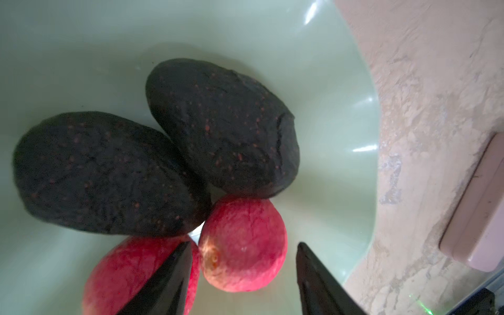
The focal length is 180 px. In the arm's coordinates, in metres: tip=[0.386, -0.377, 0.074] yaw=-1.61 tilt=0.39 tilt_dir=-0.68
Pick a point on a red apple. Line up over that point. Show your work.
Red apple: pixel (244, 232)
Going straight down, the gripper lands at: (240, 254)
Gap right in the image: about 0.003 m
Gap up in the image: about 0.011 m
Image right, in the arm's axes = (cos(yaw), sin(yaw)) = (cos(-1.61), sin(-1.61)) = (-0.039, -0.999)
Image up, in the arm's axes = (-sin(yaw), cos(yaw)) = (0.999, -0.039)
Move = gap right * image right + gap up * image up = 0.003 * (-0.039, -0.999) + 0.011 * (0.999, -0.039) = (0.011, -0.003) m
Goal = tip + move = (0.386, -0.377) + (0.011, -0.003) = (0.397, -0.380) m
Distance to move = sqrt(0.011^2 + (-0.003)^2) = 0.011 m
Already lined up (within 0.02 m)? 0.011 < 0.02, so yes
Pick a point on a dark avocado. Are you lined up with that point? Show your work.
Dark avocado: pixel (226, 121)
Going straight down, the gripper lands at: (240, 254)
Gap right in the image: about -0.007 m
Gap up in the image: about 0.066 m
Image right, in the arm's axes = (cos(yaw), sin(yaw)) = (cos(-1.61), sin(-1.61)) = (-0.039, -0.999)
Image up, in the arm's axes = (-sin(yaw), cos(yaw)) = (0.999, -0.039)
Move = gap right * image right + gap up * image up = -0.007 * (-0.039, -0.999) + 0.066 * (0.999, -0.039) = (0.066, 0.004) m
Goal = tip + move = (0.386, -0.377) + (0.066, 0.004) = (0.452, -0.373) m
Distance to move = sqrt(0.066^2 + 0.004^2) = 0.066 m
Lined up (within 0.02 m)? 0.066 >= 0.02, so no
